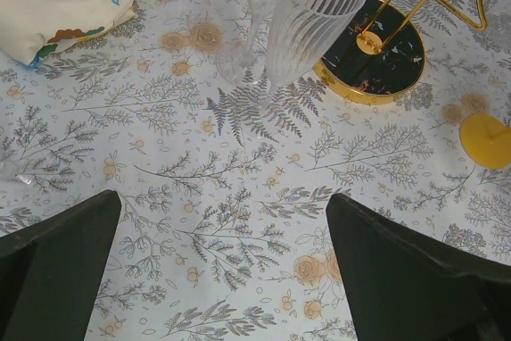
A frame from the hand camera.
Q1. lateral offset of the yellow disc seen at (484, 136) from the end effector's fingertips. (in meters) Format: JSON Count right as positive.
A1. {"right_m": 0.334}

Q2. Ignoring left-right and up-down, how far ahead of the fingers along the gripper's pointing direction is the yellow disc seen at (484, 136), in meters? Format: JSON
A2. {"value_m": 0.219}

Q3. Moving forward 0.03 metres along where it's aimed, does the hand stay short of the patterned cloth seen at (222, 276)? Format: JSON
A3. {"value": true}

